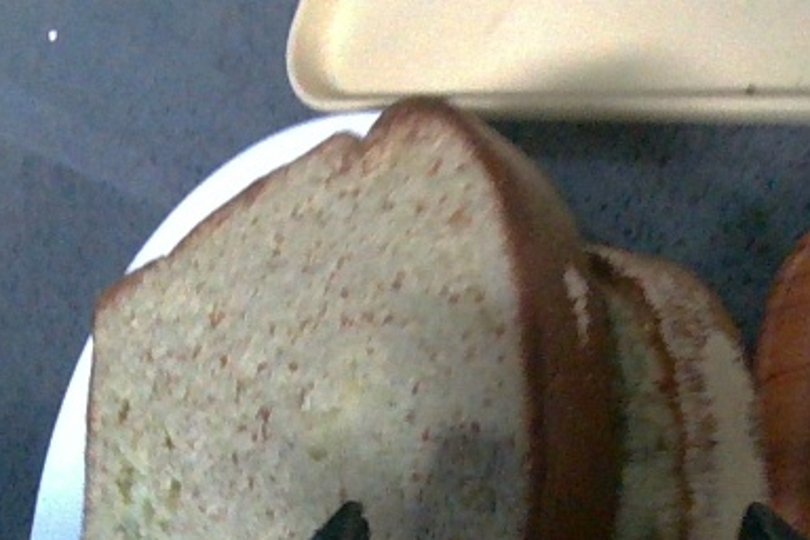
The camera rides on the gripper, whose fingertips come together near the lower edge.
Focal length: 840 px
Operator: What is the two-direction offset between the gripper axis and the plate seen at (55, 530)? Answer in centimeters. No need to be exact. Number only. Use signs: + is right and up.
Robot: [-14, -11]
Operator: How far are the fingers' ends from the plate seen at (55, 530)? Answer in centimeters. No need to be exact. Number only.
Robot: 21
